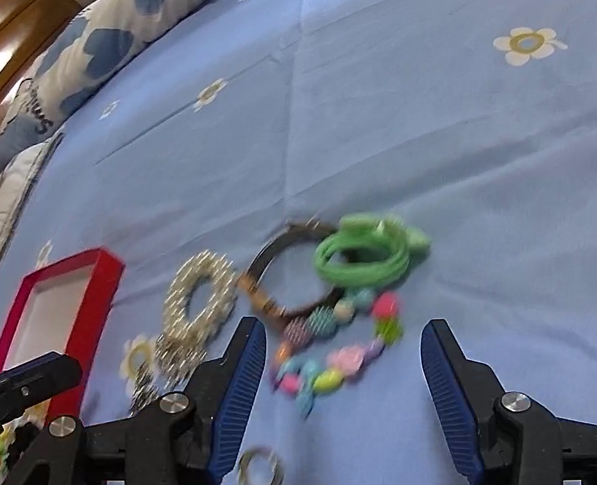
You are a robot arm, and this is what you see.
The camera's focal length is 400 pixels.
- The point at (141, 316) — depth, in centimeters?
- 27.4 cm
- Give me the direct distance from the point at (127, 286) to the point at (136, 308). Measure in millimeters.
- 32 mm
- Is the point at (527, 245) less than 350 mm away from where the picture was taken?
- yep
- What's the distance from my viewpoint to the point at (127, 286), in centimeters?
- 30.6 cm
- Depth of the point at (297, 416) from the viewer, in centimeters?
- 16.7 cm
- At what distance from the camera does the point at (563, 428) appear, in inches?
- 2.6 in
